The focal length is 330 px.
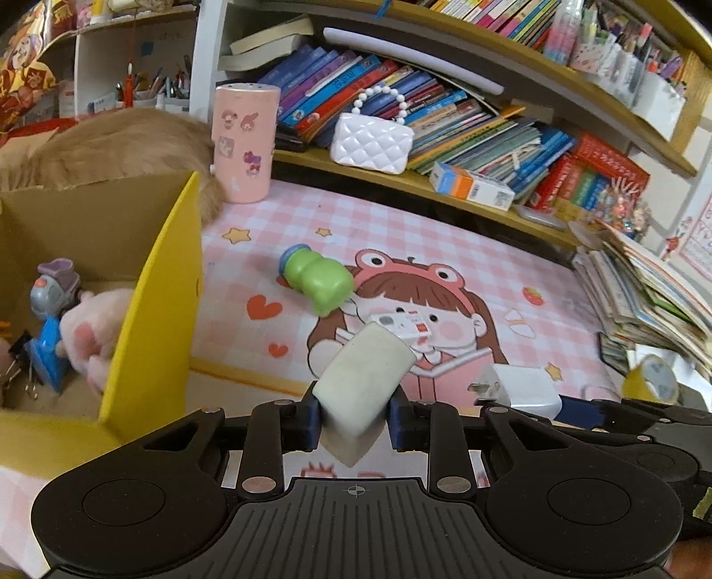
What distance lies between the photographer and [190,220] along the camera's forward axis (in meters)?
0.222

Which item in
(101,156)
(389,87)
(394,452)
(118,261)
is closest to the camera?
(394,452)

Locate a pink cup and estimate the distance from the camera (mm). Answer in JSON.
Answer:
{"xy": [245, 143], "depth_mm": 369}

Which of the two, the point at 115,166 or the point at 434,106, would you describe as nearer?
the point at 115,166

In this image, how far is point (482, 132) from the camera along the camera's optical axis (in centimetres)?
49.8

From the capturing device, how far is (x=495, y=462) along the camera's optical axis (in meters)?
0.078

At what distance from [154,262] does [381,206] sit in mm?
419

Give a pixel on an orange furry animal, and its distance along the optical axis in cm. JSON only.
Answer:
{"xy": [111, 147], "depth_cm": 30.6}

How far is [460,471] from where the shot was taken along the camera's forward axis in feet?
0.212

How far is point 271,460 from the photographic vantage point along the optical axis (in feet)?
0.225

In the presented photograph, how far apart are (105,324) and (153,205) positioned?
0.420 feet

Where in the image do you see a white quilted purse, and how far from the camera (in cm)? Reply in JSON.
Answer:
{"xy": [372, 143], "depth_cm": 47.7}

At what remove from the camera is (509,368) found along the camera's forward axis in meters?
0.206

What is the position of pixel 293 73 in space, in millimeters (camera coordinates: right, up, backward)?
(-112, 403, -465)

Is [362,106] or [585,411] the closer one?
[585,411]

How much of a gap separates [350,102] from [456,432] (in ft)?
1.772

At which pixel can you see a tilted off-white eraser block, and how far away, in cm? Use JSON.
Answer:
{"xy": [363, 381], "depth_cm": 12.5}

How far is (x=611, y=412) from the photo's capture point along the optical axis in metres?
0.159

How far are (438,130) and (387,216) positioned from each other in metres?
0.191

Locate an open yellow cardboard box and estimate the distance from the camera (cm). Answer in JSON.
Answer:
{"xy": [151, 307], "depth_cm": 14.4}

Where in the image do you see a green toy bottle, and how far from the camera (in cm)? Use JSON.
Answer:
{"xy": [318, 279], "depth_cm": 29.3}

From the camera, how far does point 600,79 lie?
315 millimetres

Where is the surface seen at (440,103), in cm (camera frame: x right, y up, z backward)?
(13.8, 33.8, -46.8)
